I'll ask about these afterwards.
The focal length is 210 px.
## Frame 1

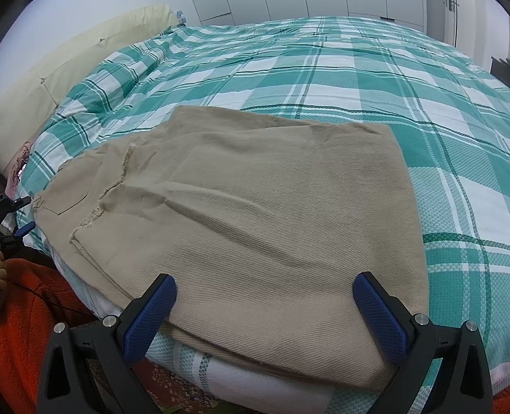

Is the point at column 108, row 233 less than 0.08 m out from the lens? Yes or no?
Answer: No.
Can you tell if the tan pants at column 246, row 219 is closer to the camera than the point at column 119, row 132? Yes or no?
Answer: Yes.
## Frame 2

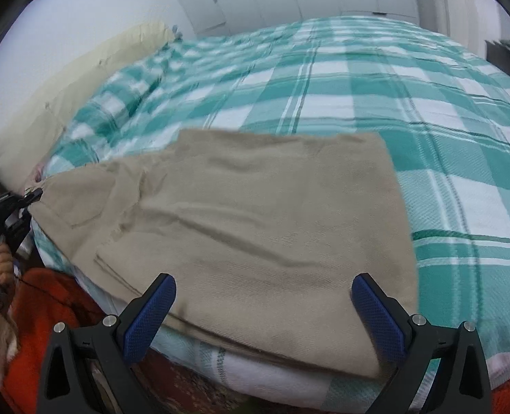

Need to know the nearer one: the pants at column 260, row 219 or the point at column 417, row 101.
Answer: Closer: the pants at column 260, row 219
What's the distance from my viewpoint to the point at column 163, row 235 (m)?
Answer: It's roughly 0.193 m from the lens.
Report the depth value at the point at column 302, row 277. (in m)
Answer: Roughly 0.121 m.
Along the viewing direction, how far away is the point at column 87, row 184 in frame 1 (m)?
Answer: The depth is 0.261 m.
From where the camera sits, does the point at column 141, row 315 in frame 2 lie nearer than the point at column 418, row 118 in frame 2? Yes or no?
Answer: Yes.
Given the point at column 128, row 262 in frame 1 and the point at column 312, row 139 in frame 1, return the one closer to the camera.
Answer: The nearer one is the point at column 128, row 262 in frame 1.
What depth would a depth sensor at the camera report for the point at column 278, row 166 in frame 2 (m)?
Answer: Estimated at 0.188 m.
